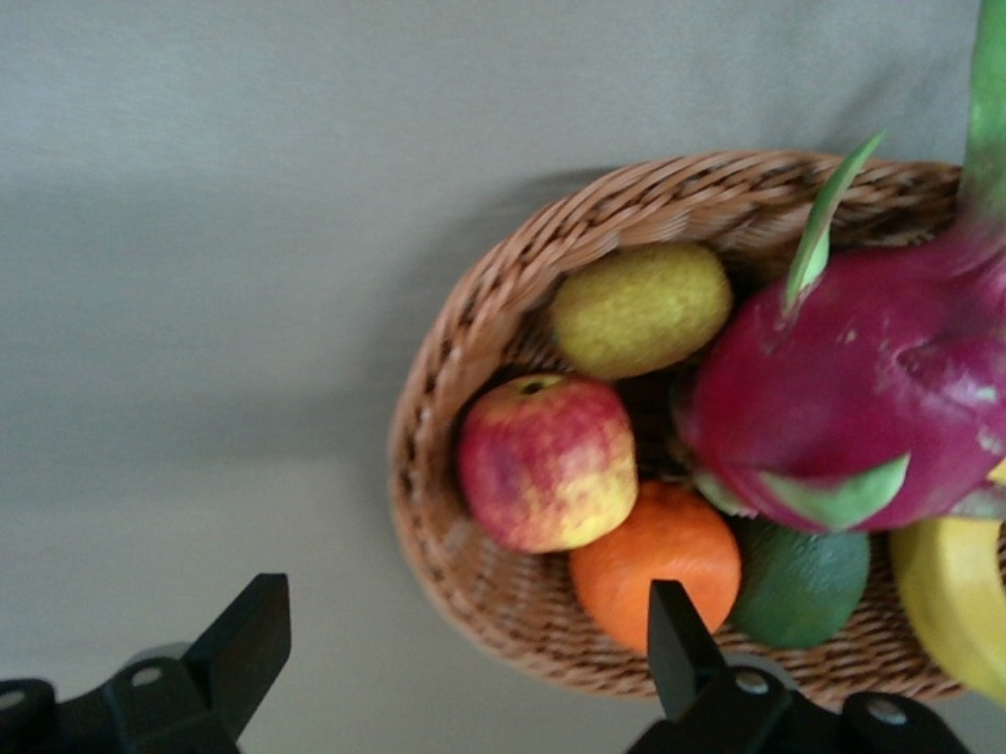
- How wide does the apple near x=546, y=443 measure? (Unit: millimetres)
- Around 68 mm across.
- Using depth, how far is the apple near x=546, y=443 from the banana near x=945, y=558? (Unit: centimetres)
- It comes to 16.5 cm.
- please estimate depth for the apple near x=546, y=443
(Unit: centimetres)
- Approximately 21.6 cm.
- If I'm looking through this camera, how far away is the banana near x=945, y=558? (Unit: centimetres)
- It's 23.5 cm away.
